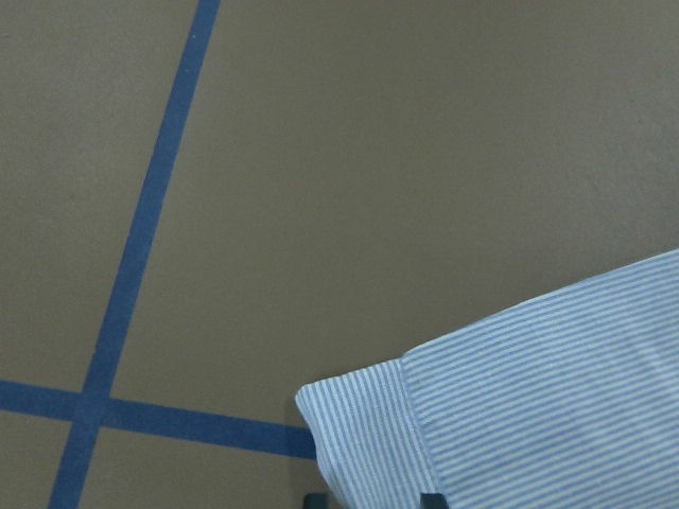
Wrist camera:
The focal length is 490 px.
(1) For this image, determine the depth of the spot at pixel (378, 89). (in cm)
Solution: The depth is 22.5 cm.
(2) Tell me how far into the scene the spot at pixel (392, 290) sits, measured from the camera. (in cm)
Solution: The camera is 19.6 cm from the spot at pixel (392, 290).
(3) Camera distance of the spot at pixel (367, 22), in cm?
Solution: Around 23.7 cm.
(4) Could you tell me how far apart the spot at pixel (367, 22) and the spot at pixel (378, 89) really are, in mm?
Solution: Somewhere around 38 mm.
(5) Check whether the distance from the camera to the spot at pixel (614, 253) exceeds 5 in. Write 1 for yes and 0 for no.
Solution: 1
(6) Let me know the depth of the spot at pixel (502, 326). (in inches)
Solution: The camera is 7.5 in from the spot at pixel (502, 326).
